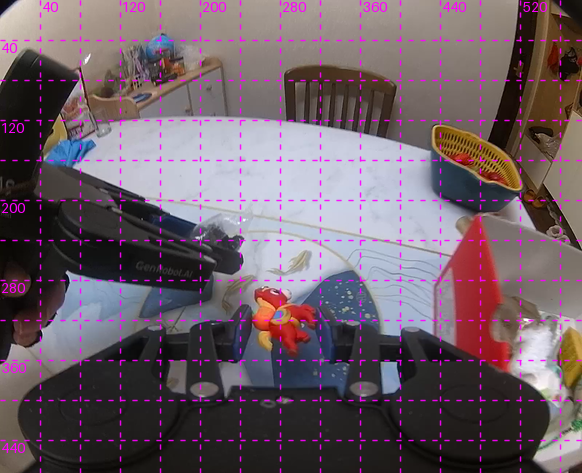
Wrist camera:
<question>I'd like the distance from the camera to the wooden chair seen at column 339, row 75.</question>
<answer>0.919 m.</answer>
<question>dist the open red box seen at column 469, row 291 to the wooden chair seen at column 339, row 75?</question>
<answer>1.041 m.</answer>
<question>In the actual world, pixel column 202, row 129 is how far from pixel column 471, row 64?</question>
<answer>1.117 m.</answer>
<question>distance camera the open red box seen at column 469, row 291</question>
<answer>0.183 m.</answer>
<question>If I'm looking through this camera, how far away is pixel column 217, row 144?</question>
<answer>0.492 m.</answer>
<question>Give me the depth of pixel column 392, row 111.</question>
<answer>1.033 m.</answer>
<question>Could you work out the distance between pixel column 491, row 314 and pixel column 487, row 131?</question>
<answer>1.280 m.</answer>
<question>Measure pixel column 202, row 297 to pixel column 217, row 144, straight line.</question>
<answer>0.337 m.</answer>
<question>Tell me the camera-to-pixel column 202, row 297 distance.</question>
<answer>0.272 m.</answer>
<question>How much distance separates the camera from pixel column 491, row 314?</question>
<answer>0.141 m.</answer>
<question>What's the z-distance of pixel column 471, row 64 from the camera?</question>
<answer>0.735 m.</answer>
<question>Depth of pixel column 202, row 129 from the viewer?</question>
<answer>0.548 m.</answer>
